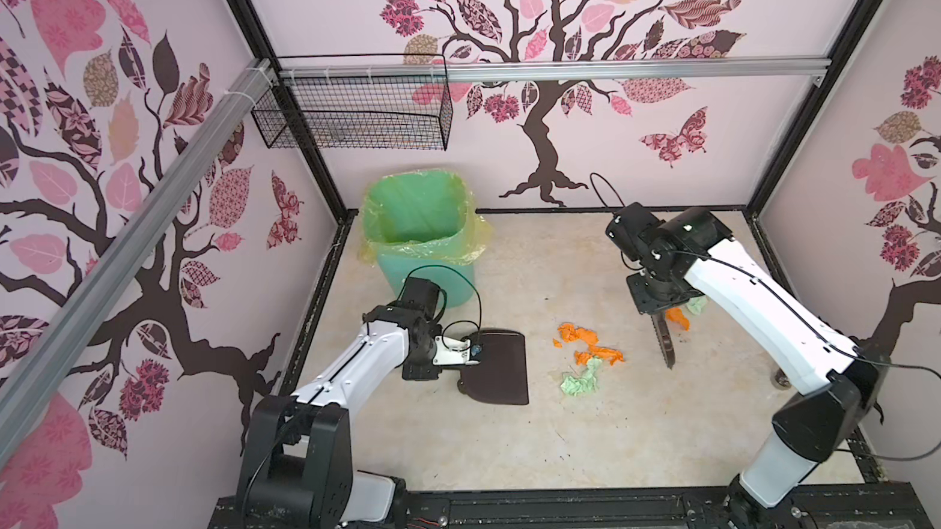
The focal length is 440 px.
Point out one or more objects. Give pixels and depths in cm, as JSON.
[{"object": "black wire mesh basket", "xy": [321, 101], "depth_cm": 95.2}]
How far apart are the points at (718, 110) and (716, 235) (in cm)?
66.5
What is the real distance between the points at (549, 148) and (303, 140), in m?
0.60
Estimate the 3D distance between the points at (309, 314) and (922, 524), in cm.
130.9
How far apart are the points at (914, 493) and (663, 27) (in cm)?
99.8
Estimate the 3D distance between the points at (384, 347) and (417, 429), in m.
0.38
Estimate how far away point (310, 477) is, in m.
0.42
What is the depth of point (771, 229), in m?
1.22
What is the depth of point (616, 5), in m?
0.86
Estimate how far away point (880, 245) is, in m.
0.84
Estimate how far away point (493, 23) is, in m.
0.88
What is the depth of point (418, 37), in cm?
89.8
